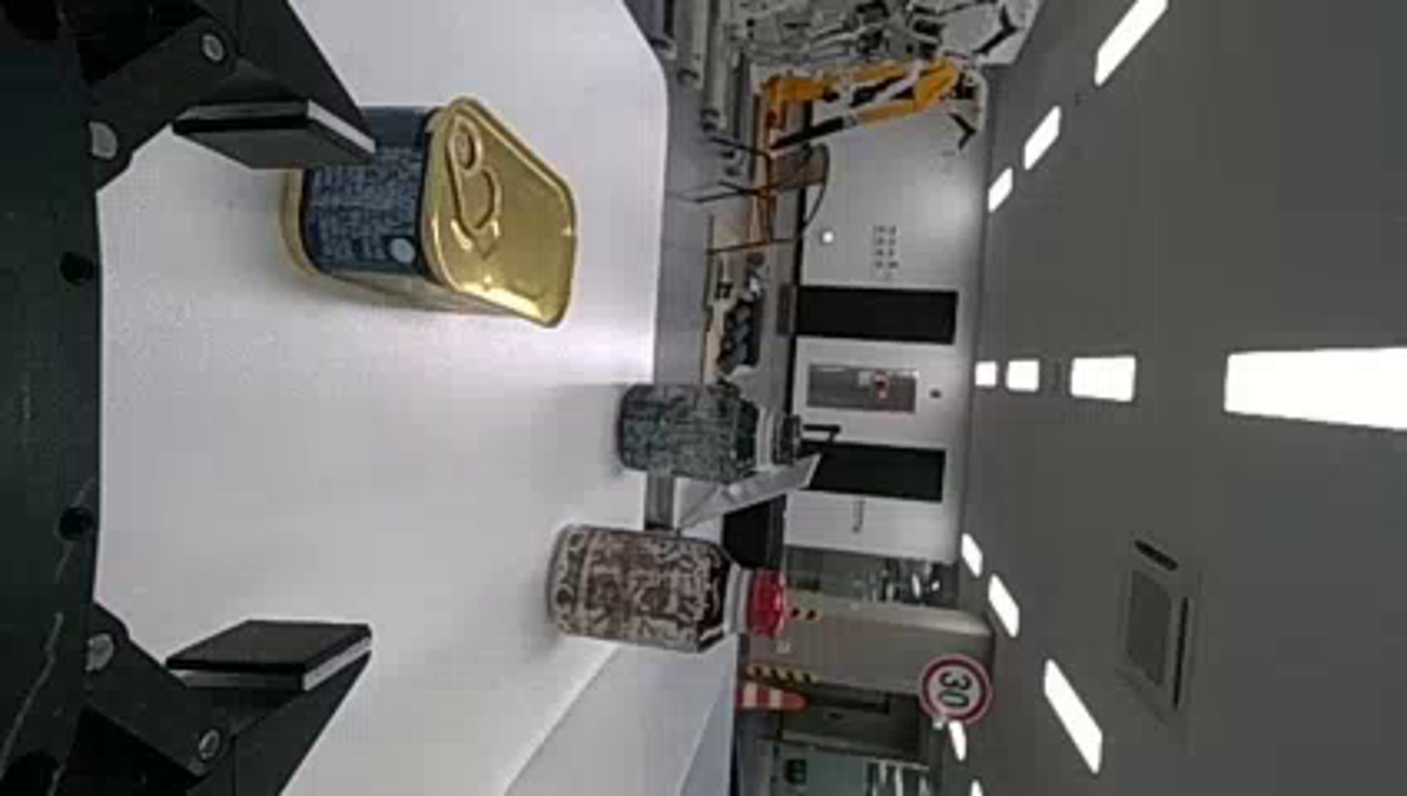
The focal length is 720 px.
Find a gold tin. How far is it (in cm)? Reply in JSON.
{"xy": [436, 223], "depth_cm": 19.3}
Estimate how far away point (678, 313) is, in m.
4.138
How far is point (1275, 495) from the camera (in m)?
2.958
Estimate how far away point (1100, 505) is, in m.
4.651
